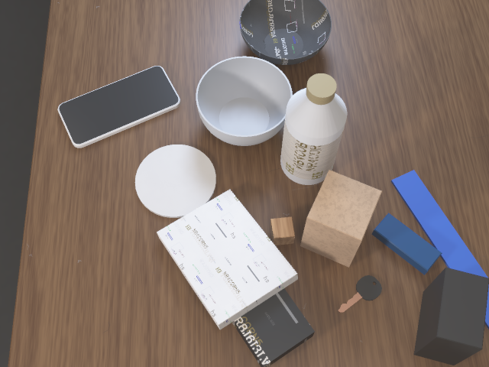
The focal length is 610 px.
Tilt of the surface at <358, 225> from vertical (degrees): 90
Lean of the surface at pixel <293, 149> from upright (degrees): 0
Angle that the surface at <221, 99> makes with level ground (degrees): 42
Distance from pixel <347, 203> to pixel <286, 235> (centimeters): 8.7
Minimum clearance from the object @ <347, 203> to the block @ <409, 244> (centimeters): 1.0
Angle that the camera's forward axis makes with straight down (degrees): 26
